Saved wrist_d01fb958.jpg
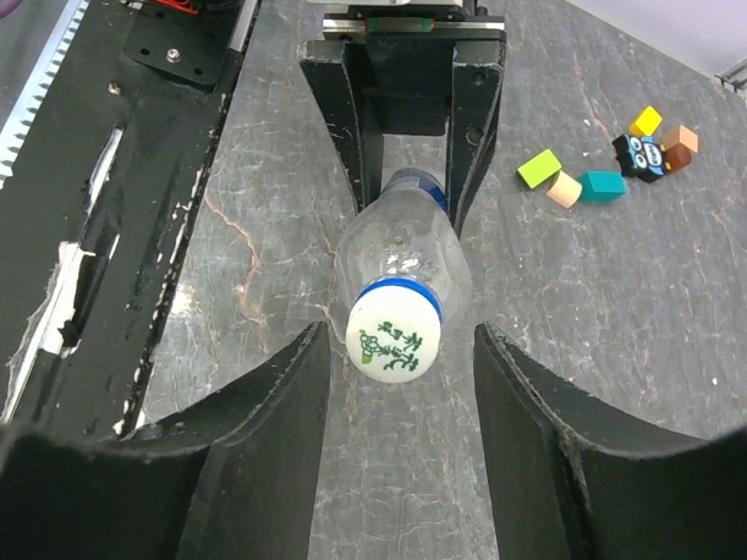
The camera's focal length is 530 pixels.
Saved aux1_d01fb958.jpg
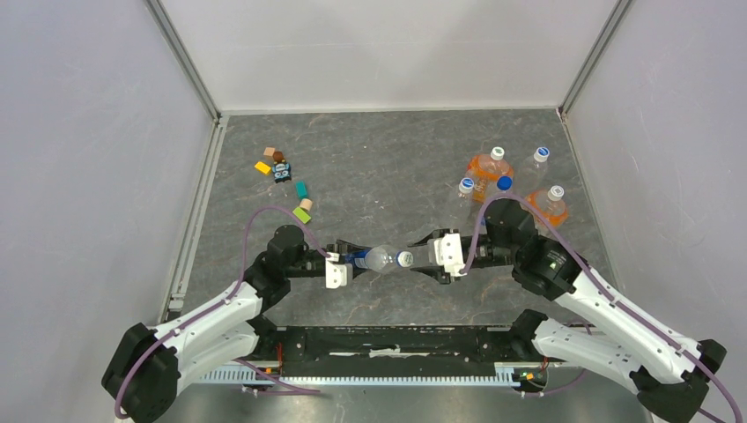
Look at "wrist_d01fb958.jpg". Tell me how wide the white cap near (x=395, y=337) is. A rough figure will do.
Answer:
30 mm
